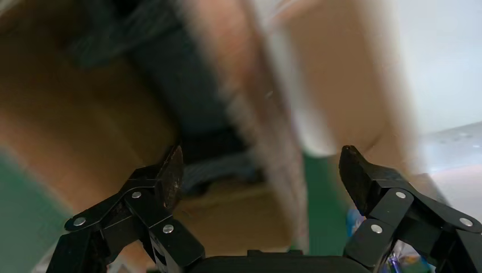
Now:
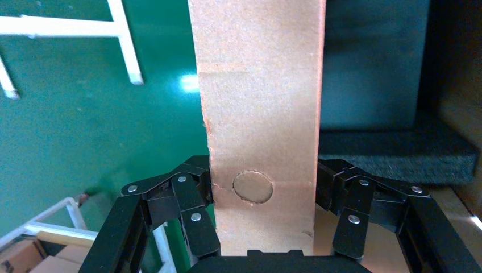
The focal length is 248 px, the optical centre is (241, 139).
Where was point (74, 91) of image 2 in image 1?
out of view
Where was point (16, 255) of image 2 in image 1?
out of view
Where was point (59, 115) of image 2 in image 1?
out of view
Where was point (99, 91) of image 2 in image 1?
out of view
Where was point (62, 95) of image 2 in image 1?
out of view
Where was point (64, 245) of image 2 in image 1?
out of view
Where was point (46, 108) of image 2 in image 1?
out of view
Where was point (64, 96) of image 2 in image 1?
out of view
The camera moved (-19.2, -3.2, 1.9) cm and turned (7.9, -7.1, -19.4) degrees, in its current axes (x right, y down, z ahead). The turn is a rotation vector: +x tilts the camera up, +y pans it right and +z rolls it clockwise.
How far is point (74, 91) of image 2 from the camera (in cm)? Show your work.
In image 1: out of view, so can't triangulate
Depth by eye ≈ 127.1 cm
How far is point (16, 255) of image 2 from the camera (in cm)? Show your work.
In image 1: out of view, so can't triangulate
Depth by eye ≈ 118.3 cm
